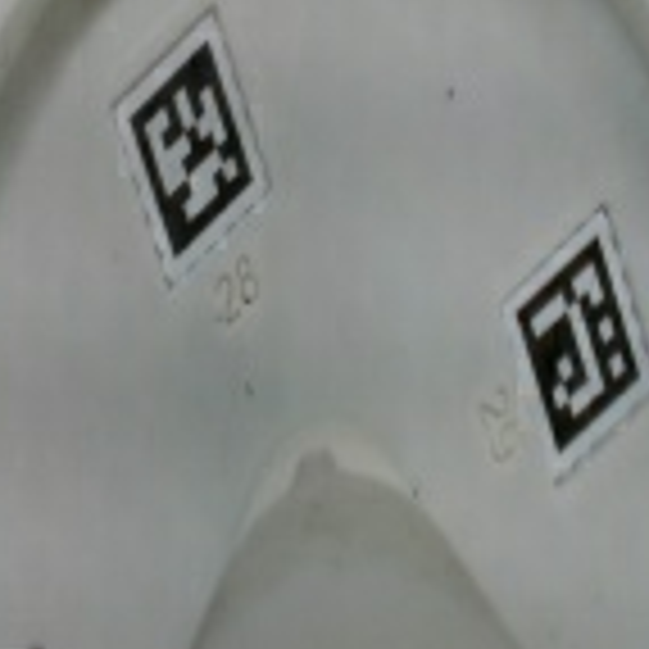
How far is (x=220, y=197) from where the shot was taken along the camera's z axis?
0.515 ft

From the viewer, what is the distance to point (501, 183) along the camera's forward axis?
15.8 cm

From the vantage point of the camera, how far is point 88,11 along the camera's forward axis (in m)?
0.15

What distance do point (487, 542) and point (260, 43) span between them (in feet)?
0.26

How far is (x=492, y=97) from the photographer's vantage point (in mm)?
158

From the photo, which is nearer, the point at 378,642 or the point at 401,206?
the point at 378,642

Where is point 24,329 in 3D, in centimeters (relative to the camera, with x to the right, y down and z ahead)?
(-6.5, 0.1, 15.5)

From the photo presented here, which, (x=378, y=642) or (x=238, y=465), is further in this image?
(x=238, y=465)

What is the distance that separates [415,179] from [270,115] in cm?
3.3

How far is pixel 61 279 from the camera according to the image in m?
0.15

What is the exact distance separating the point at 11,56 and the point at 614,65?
0.13 meters

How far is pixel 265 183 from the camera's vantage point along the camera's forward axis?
157 millimetres

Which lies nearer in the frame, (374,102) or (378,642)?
(378,642)

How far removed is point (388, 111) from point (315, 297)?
0.03m

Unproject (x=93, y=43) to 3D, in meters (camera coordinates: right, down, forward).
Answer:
(-0.050, -0.034, 0.156)

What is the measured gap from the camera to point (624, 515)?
0.522 ft

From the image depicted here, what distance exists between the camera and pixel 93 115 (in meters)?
0.16

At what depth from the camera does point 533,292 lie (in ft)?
0.52

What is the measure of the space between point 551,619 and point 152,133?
0.11 metres

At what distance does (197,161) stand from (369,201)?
3.8cm

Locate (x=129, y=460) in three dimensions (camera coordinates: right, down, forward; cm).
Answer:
(-4.3, 1.7, 15.6)
